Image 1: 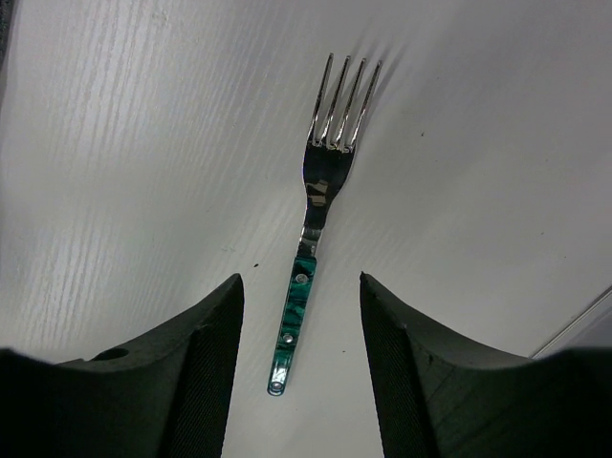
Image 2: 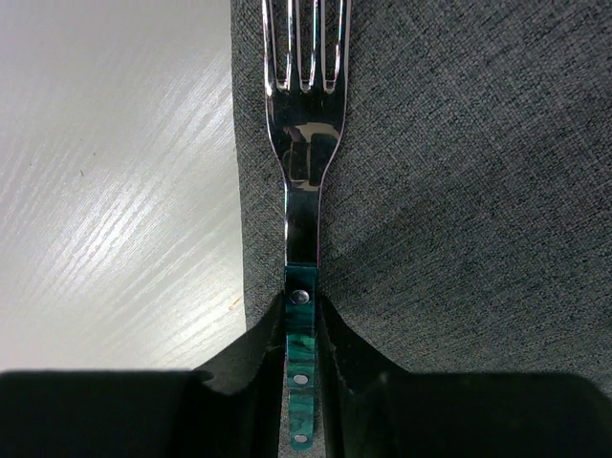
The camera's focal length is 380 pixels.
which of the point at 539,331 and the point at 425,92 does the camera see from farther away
The point at 539,331
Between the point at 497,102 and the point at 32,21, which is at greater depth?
The point at 32,21
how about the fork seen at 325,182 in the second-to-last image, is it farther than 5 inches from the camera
Yep
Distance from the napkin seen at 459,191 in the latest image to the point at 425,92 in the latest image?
Around 1.3 inches
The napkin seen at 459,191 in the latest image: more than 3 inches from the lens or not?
Yep
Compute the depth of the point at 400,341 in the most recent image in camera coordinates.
Around 6.2 inches
